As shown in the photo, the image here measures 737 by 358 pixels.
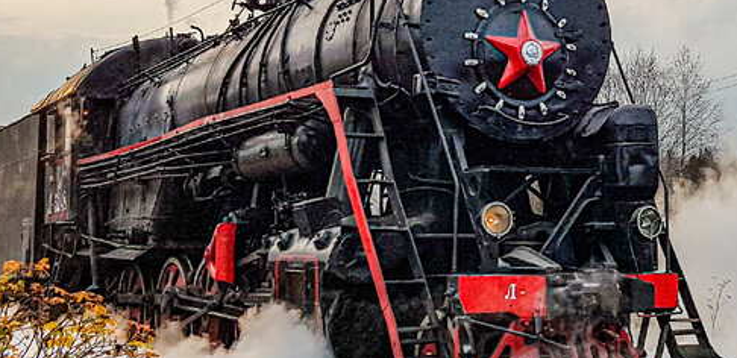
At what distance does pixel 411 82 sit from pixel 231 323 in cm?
367

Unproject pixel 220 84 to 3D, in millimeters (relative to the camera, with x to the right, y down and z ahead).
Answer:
(-1448, -949, 12653)

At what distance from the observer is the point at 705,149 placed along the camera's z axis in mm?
38987

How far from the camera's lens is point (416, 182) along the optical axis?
33.0 ft

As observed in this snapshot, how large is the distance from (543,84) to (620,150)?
2.79ft

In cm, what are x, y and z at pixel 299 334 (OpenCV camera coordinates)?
(-55, 129, 1046)

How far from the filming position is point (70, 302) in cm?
609

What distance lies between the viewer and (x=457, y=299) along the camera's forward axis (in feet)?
29.2

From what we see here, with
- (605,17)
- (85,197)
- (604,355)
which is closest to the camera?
(604,355)

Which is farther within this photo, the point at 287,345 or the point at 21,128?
the point at 21,128

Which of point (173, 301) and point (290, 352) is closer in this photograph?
point (290, 352)

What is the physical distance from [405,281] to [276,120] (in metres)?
2.20

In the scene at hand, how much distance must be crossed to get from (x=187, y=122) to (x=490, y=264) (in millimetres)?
5264

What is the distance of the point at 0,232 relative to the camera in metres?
18.4

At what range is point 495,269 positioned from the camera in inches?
362

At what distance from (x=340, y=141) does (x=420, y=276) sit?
126 cm

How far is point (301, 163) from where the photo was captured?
34.1 feet

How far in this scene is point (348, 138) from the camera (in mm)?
9728

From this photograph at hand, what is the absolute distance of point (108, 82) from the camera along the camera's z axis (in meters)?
16.3

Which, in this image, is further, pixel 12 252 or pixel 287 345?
pixel 12 252

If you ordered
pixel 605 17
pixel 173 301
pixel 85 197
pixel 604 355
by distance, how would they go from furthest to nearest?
pixel 85 197, pixel 173 301, pixel 605 17, pixel 604 355

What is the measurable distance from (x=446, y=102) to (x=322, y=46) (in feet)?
5.36

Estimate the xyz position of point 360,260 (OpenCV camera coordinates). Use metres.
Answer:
(-0.05, 0.62, 9.54)
